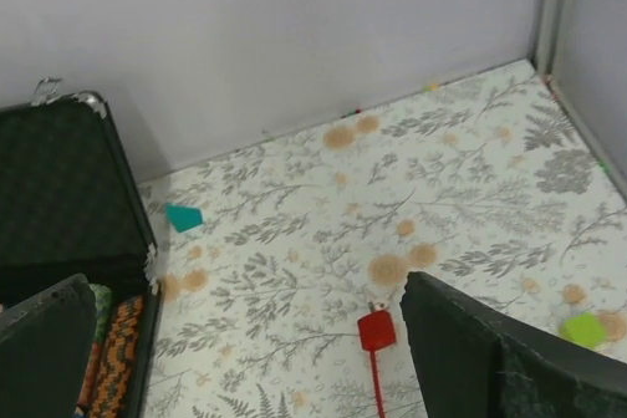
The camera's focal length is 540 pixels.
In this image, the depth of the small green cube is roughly 0.466 m.
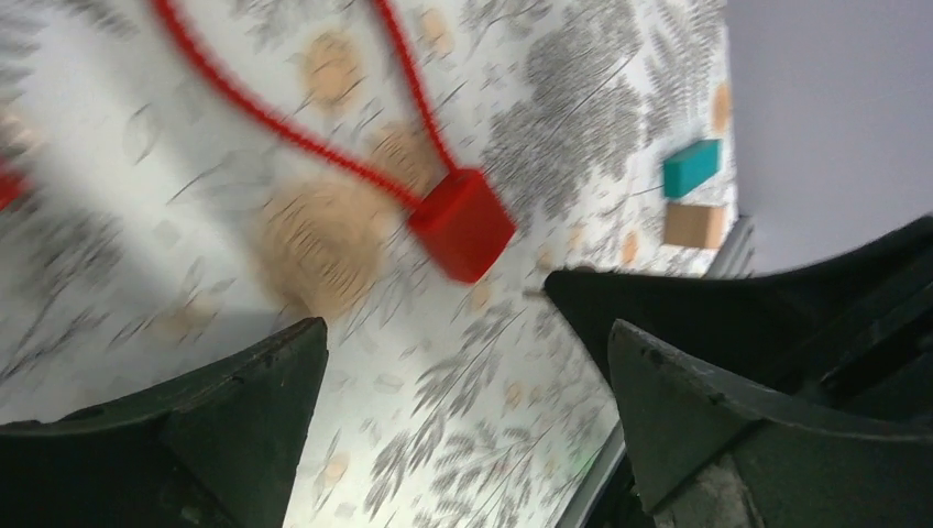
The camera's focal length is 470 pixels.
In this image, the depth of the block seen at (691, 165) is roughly 0.326 m.
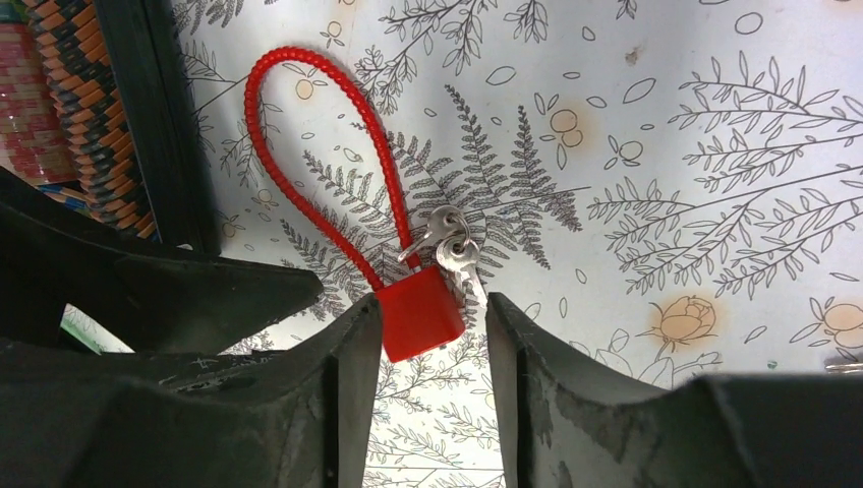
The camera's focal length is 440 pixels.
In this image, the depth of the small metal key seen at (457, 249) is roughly 0.180 m.
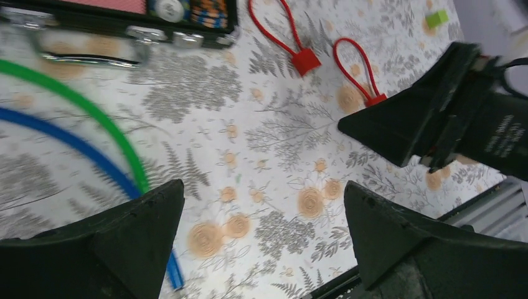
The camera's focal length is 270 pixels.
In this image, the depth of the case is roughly 0.236 m.
